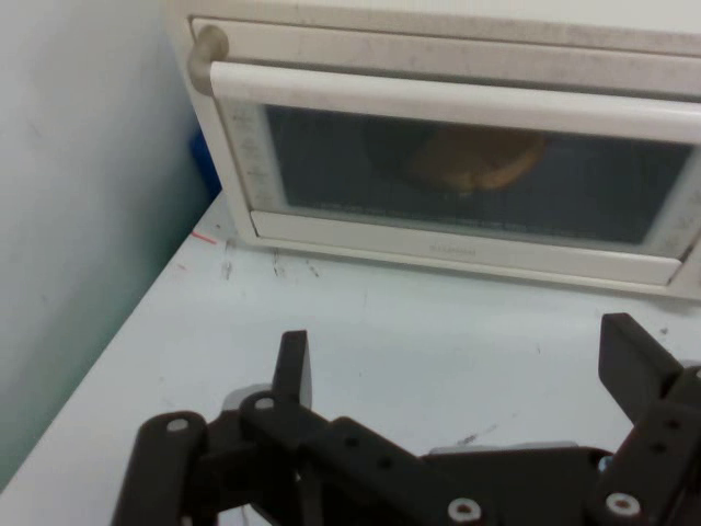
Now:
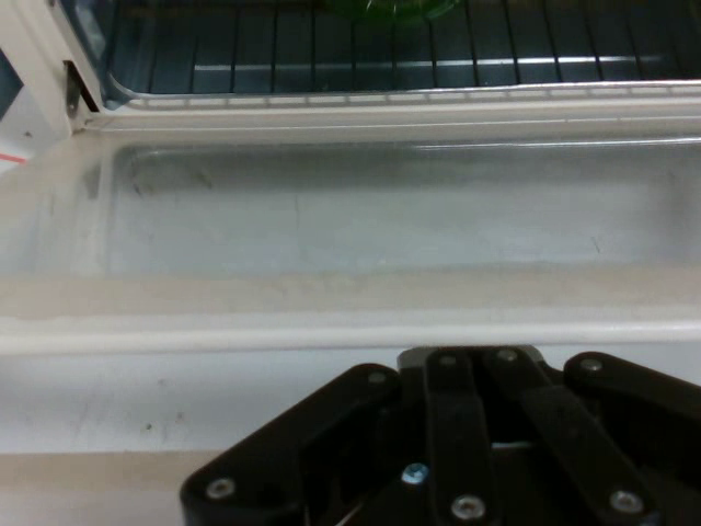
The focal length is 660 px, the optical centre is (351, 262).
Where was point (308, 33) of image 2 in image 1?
[390, 189]
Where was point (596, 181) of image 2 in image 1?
[549, 309]
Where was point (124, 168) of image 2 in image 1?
[270, 256]
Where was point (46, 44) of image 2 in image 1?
[247, 195]
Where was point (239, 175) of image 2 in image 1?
[335, 271]
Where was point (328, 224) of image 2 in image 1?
[382, 308]
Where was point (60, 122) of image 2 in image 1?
[243, 230]
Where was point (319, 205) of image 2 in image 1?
[378, 296]
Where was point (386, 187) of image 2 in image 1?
[420, 292]
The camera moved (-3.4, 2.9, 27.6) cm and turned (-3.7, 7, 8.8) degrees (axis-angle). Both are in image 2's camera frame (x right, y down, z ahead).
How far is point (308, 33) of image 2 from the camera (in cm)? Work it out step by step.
Same point in image 1: (390, 189)
Lens distortion: small
Corrected for the turn = (390, 189) rotated by (3.7, -7, -8.8) degrees = (294, 147)
Parallax in y = 147 - 33 = 114 px
Pixels from centre = 147 - 262 = -115 px
Depth = (focal length · move down - pixels from centre · move ahead) / parallax = (660 · 2.9 - (-115) · 27.6) / 114 = (1914 - (-3174)) / 114 = 5088 / 114 = 44.6 cm
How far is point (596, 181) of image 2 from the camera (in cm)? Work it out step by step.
Same point in image 1: (549, 309)
Lens distortion: small
Corrected for the turn = (549, 309) rotated by (3.7, -7, -8.8) degrees = (465, 242)
Parallax in x = 465 - 596 = -131 px
Pixels from centre = 465 - 351 = 114 px
Depth = (focal length · move right - pixels from centre · move ahead) / parallax = (660 · (-3.4) - 114 · 27.6) / (-131) = (-2244 - 3146.4) / (-131) = -5390.4 / (-131) = 41.1 cm
